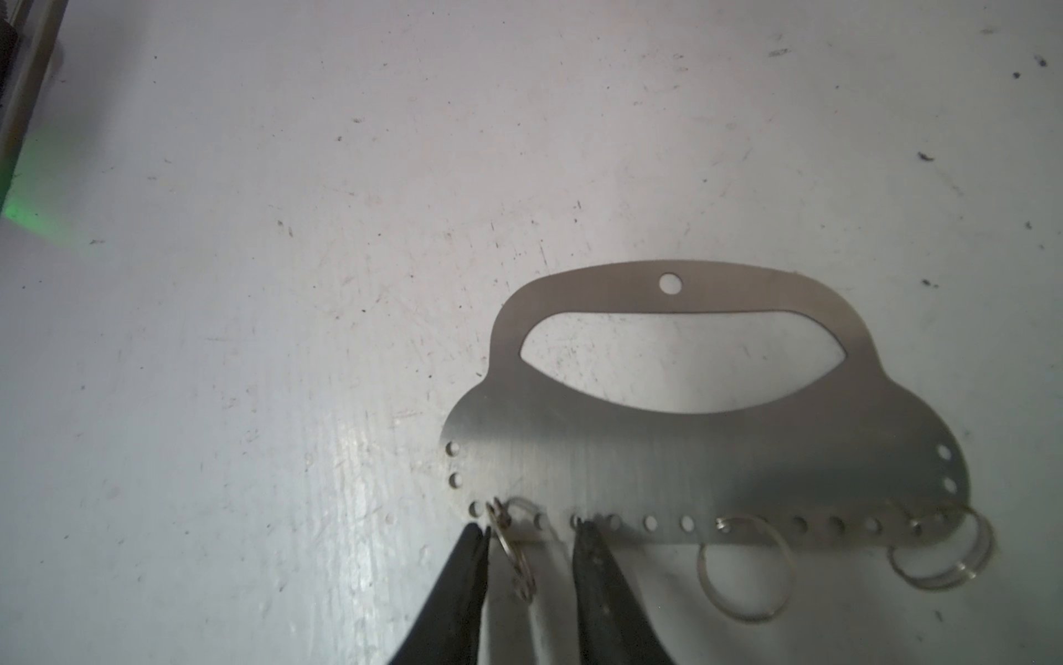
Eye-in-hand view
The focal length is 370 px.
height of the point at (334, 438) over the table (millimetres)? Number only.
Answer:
0
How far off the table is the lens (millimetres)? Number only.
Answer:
118
